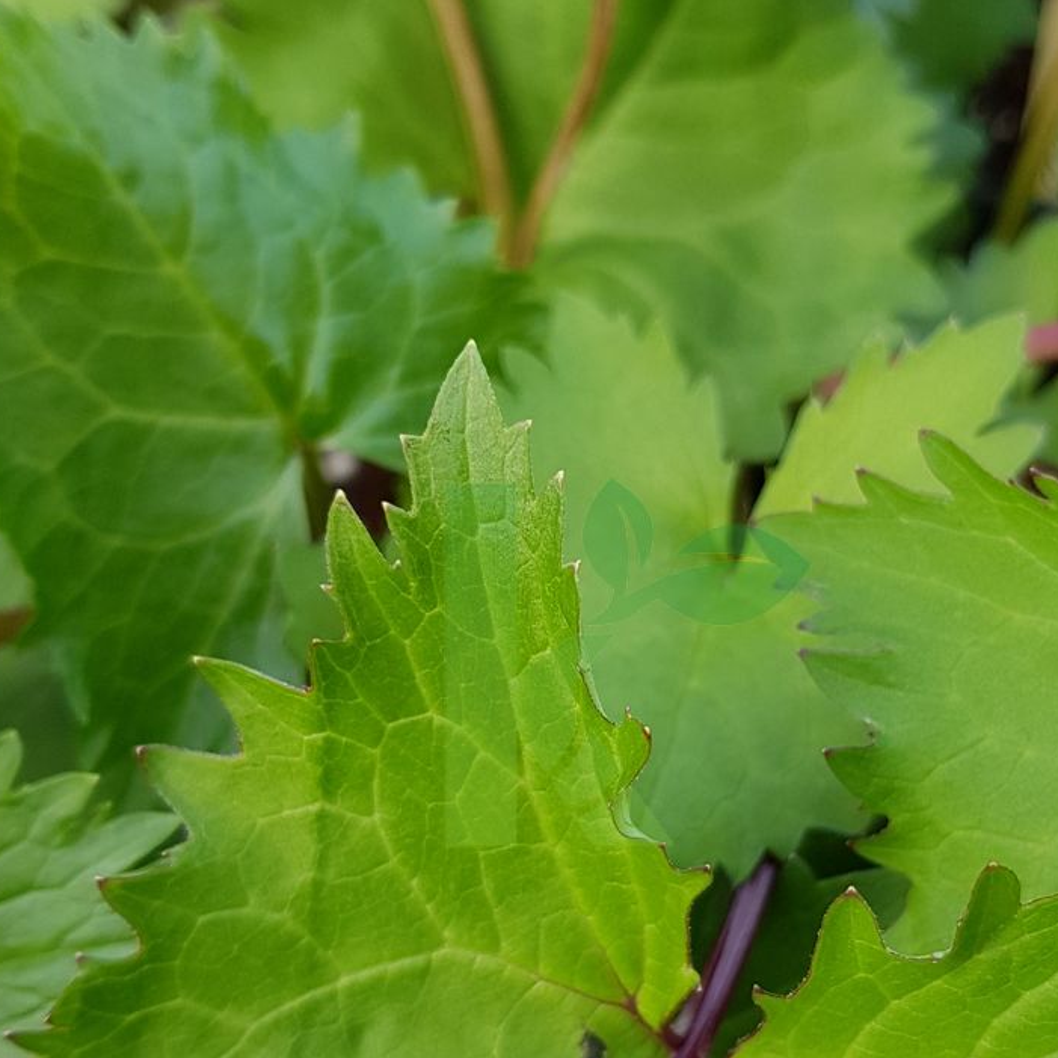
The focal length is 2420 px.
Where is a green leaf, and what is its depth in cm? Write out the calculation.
Location: (177, 350)
Edge pixels: (154, 29), (181, 735)
Span in the image = √((181 - 154)² + (735 - 29)²) = 707 px
Physical span ≈ 8.1 cm
Distance = focal length × physical span / span in the image = 2420 × 8.1 / 707 = 27.7 cm
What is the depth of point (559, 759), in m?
0.220
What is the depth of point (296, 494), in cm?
28.5
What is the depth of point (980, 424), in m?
0.264
